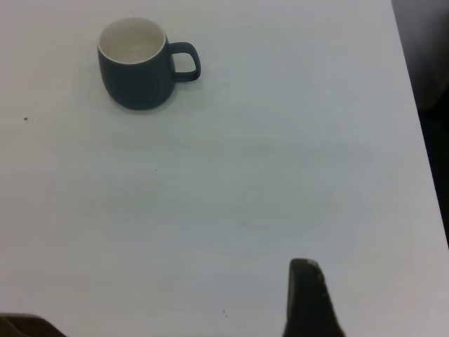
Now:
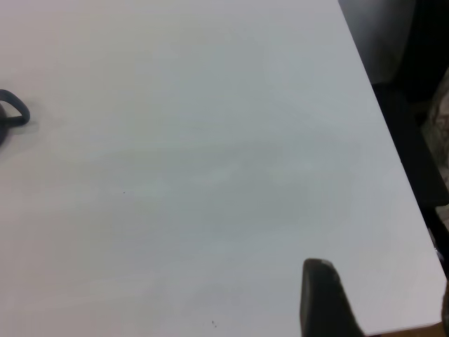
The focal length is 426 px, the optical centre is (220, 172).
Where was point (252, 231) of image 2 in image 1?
[273, 227]
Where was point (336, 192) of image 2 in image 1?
[363, 204]
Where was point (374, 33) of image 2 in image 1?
[421, 57]
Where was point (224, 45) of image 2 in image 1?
[275, 41]
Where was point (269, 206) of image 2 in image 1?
[294, 206]
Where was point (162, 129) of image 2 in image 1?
[201, 112]
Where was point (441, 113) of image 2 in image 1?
out of view
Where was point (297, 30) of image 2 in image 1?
[349, 39]
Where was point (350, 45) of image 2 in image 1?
[400, 62]
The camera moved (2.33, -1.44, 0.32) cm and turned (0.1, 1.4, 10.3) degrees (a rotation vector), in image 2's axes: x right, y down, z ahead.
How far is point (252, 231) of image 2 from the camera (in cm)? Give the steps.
Match in image 1: (273, 227)
Lens distortion: small
Without the rotation = (273, 227) rotated by (-0.1, -1.4, -10.3) degrees = (272, 218)
Parallax in x = 272 - 252 = 20 px
Pixels from centre = 272 - 220 = 52 px
Depth = (focal length × move right - pixels from centre × move ahead) / parallax = (426 × 2.33 - 52 × 0.32) / 20 = (992.58 - 16.64) / 20 = 975.94 / 20 = 48.8 cm
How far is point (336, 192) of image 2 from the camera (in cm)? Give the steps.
Match in image 1: (363, 204)
Lens distortion: small
Without the rotation = (363, 204) rotated by (-0.1, -1.4, -10.3) degrees = (355, 180)
Parallax in x = 355 - 336 = 19 px
Pixels from centre = 355 - 220 = 135 px
Depth = (focal length × move right - pixels from centre × move ahead) / parallax = (426 × 2.33 - 135 × 0.32) / 19 = (992.58 - 43.2) / 19 = 949.38 / 19 = 50.0 cm
